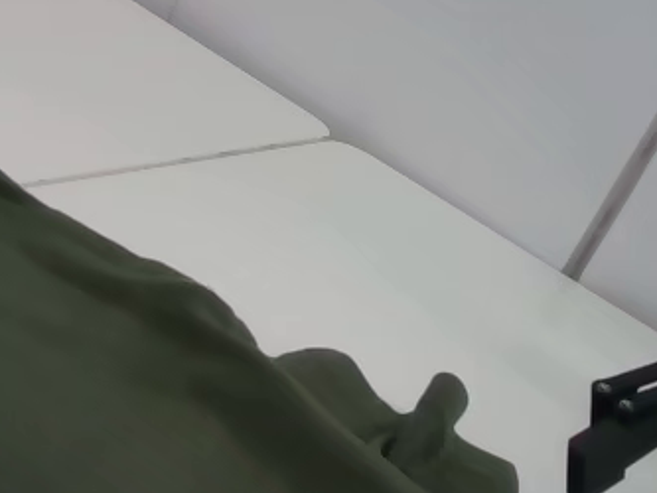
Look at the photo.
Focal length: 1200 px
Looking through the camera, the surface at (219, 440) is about 457 millimeters away.
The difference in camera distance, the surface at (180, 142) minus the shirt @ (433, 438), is 223 millimeters.
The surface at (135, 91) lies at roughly 794 millimeters from the camera.
